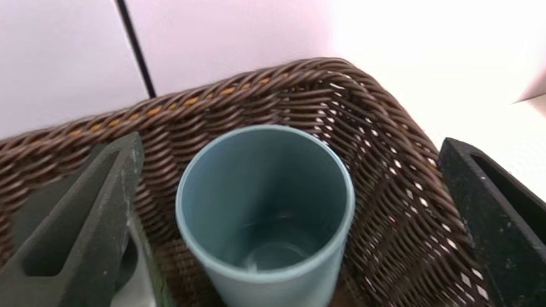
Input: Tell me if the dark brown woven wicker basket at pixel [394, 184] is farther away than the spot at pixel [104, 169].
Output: Yes
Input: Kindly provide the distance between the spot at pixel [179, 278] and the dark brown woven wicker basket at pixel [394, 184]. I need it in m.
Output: About 0.147 meters
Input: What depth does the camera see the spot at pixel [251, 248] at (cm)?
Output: About 27.1 centimeters
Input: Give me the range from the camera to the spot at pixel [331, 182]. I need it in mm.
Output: About 191 millimeters
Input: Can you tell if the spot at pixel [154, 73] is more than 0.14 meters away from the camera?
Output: Yes
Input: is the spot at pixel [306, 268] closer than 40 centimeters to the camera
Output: Yes
